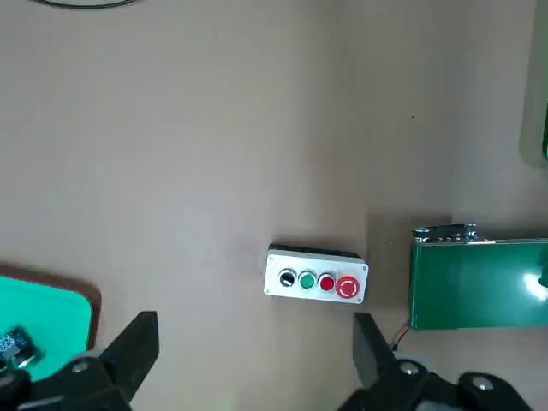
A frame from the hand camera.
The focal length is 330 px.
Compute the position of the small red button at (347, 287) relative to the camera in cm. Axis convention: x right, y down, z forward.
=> 11.7, 12.6, 54.1
